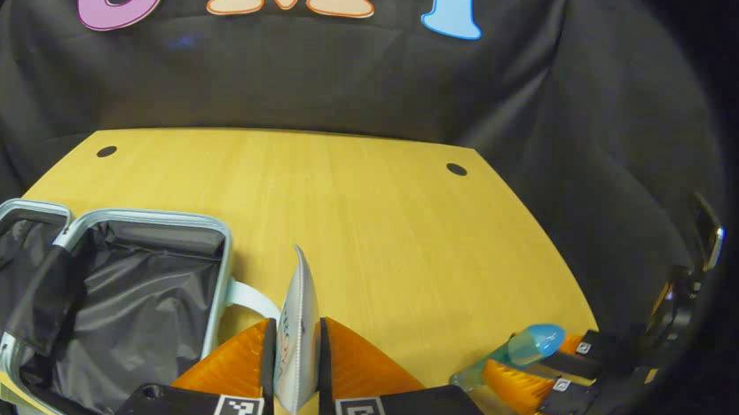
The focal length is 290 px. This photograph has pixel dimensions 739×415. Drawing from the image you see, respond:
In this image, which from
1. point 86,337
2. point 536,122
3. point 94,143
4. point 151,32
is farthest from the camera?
point 536,122

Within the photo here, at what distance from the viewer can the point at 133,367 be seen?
0.567ft

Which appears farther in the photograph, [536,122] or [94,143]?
[536,122]

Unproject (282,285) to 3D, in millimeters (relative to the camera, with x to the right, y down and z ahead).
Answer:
(-104, 112, 327)

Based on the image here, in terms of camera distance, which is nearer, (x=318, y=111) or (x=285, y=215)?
(x=285, y=215)

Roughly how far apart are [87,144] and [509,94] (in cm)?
117.9

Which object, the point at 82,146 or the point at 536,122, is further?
the point at 536,122

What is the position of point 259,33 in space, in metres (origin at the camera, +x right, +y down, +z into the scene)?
(-0.202, -0.418, 0.456)

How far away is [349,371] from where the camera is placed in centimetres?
8.8

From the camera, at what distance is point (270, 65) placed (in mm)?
518

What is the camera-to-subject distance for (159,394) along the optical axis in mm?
48

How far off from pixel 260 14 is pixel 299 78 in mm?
192

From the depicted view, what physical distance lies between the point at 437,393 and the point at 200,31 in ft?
2.273

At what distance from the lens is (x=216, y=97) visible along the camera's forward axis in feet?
1.760

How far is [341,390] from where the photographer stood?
7.5 cm

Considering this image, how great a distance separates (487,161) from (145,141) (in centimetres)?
97.0

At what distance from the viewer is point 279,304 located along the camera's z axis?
30.4 cm

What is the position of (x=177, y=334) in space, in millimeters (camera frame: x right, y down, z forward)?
(-196, 160, 225)

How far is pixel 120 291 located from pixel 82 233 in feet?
0.350

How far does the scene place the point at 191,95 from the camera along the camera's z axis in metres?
0.511

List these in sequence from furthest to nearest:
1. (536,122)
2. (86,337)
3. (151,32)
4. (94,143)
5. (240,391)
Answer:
(536,122) > (94,143) > (151,32) > (86,337) > (240,391)

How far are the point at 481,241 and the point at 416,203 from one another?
5.80 inches

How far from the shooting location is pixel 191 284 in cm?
27.6
